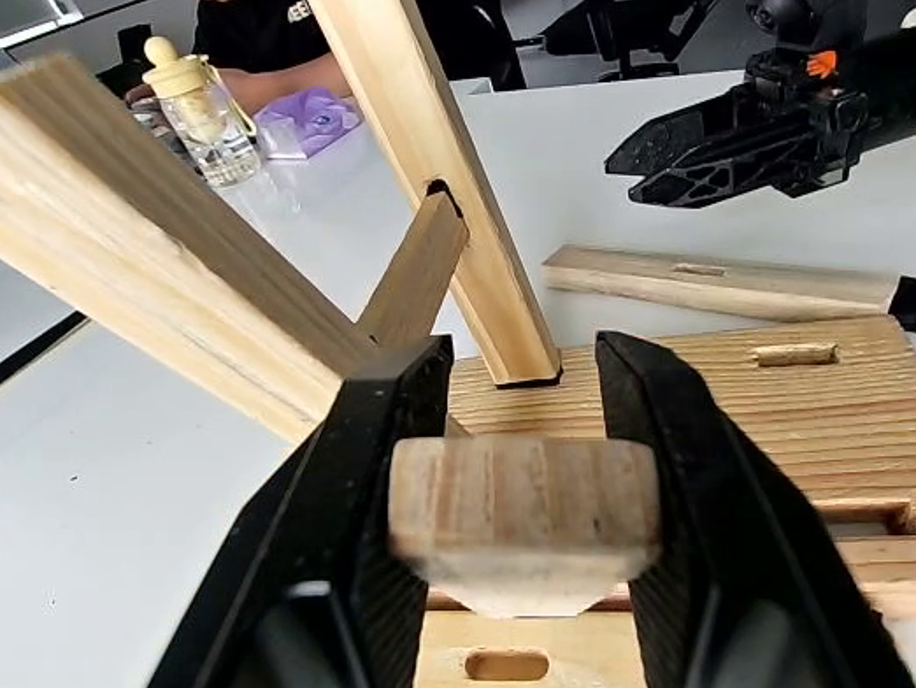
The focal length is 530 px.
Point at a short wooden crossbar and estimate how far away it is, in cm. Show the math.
Pixel: (525, 513)
Edges: (388, 525), (660, 525)
Size in pixels = 660 - 388 = 272 px
True size: about 3.1 cm
Depth = focal length * true size / size in pixels = 530 * 3.1 / 272 = 6.0 cm
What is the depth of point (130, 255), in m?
0.11
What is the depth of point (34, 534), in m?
0.32
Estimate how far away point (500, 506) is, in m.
0.06
